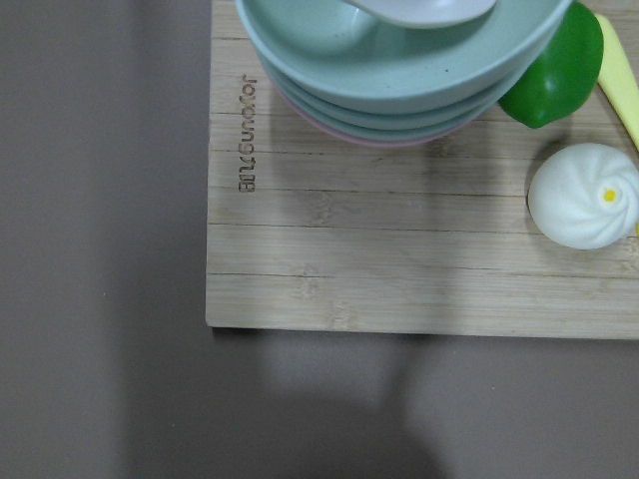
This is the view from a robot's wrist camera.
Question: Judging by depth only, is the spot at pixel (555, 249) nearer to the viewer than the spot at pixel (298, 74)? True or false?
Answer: false

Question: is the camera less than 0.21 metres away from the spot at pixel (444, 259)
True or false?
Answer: false

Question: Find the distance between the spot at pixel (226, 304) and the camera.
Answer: 0.288 metres

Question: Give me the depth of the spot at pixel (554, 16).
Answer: 0.153 metres

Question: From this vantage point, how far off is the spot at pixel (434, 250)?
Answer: 0.284 metres

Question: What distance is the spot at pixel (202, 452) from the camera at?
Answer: 0.306 metres

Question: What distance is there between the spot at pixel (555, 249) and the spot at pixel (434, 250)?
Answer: 0.074 metres

